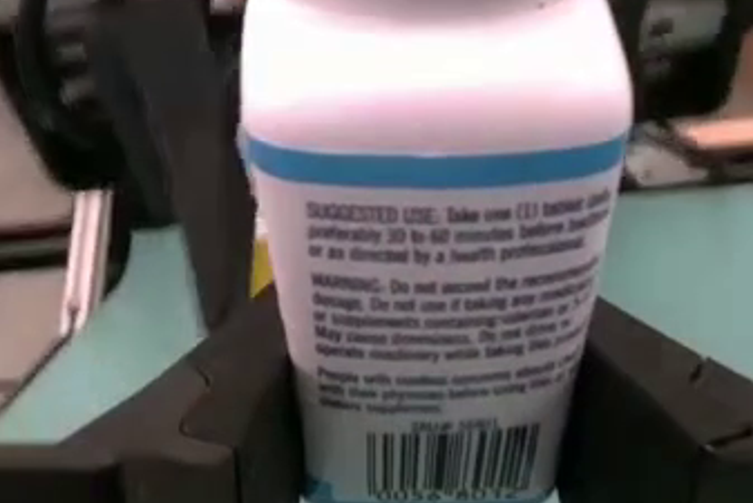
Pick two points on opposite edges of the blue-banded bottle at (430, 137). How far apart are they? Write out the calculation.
Actual size: about 3.5 cm
Opposite edges: (242, 137), (624, 137)
Apparent size = 624 - 242 = 382 px
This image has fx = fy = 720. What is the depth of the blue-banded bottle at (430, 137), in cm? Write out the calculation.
Depth = focal length * actual size / apparent size = 720 * 3.5 / 382 = 6.6 cm
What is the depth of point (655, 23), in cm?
17.4
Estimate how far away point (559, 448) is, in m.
0.083
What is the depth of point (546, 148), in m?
0.063
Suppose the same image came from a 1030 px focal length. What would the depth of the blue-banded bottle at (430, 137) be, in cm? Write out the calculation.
Depth = focal length * actual size / apparent size = 1030 * 3.5 / 382 = 9.4 cm
